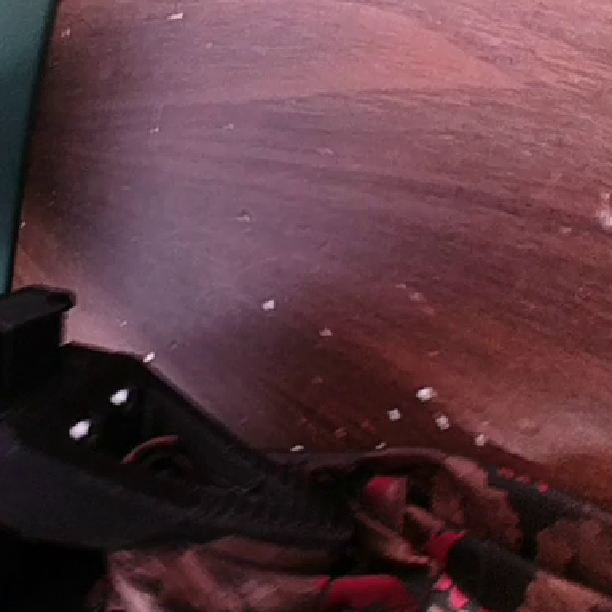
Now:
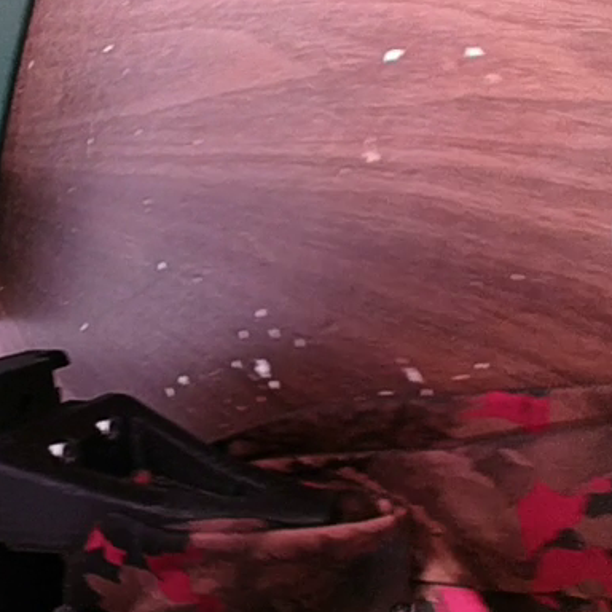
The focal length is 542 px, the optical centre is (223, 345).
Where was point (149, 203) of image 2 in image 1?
[247, 220]
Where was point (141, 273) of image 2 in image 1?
[234, 308]
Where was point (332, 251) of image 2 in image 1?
[540, 334]
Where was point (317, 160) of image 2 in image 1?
[524, 207]
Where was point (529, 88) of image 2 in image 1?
out of view
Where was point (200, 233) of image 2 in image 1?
[330, 273]
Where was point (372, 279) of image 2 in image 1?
[595, 382]
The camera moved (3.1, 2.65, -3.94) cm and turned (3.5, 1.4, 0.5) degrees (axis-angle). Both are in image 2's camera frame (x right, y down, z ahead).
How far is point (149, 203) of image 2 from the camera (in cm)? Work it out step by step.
In image 1: (247, 220)
Lens distortion: small
With the camera's turn undone = (247, 220) rotated by (-3.5, -1.4, -0.5) degrees = (233, 254)
Shift in x = 233 − 149 = 84 px
Pixels from centre = 233 − 223 = 10 px
Depth = (focal length × move right − pixels from centre × move ahead) ÷ shift = (542 × 3.1 − 10 × (-3.94)) ÷ 84 = (1680.2 − (-39.4)) ÷ 84 = 1719.6 ÷ 84 = 20.5 cm
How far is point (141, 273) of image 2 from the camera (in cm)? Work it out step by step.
In image 1: (234, 308)
Lens distortion: small
With the camera's turn undone = (234, 308) rotated by (-3.5, -1.4, -0.5) degrees = (221, 341)
Shift in x = 221 − 141 = 80 px
Pixels from centre = 221 − 223 = -2 px
Depth = (focal length × move right − pixels from centre × move ahead) ÷ shift = (542 × 3.1 − (-2) × (-3.94)) ÷ 80 = (1680.2 − 7.88) ÷ 80 = 1672.32 ÷ 80 = 20.9 cm
